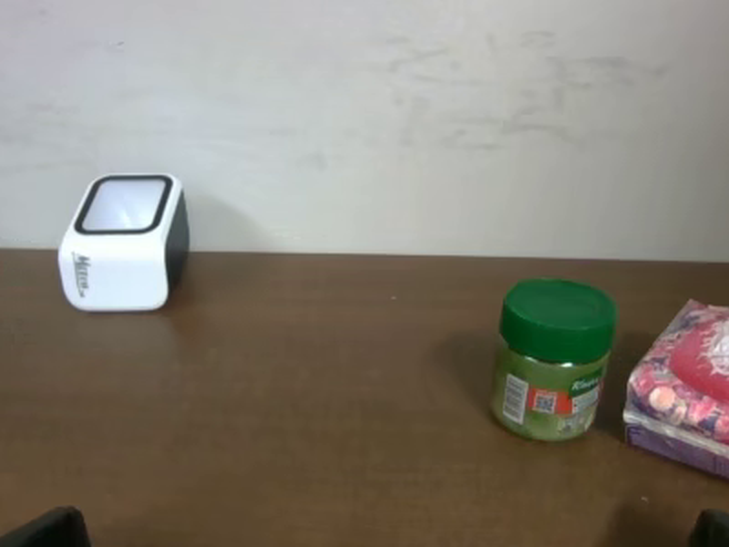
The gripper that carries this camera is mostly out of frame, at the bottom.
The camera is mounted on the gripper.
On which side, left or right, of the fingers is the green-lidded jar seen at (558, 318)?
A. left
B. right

B.

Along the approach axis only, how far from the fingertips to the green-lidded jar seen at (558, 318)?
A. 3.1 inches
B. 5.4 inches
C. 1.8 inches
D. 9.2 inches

D.

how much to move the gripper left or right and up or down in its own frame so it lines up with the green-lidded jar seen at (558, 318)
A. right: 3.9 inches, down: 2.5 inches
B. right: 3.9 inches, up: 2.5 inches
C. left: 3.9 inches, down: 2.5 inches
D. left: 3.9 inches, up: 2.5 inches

A.

